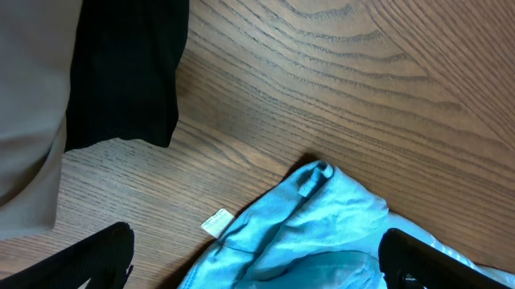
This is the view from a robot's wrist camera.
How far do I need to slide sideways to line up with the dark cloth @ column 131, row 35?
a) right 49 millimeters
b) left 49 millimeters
b)

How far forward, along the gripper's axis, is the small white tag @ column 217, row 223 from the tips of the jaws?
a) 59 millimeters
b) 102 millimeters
b)

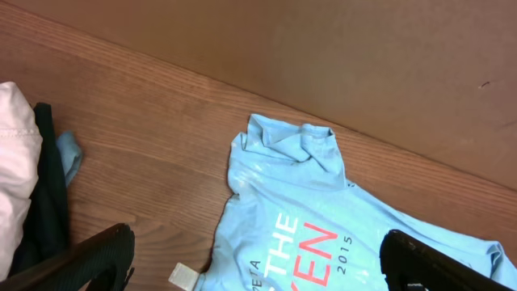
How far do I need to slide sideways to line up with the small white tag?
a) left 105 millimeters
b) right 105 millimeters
a)

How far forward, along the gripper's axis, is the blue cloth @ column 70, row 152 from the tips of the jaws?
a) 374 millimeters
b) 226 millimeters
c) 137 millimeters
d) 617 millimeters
b)

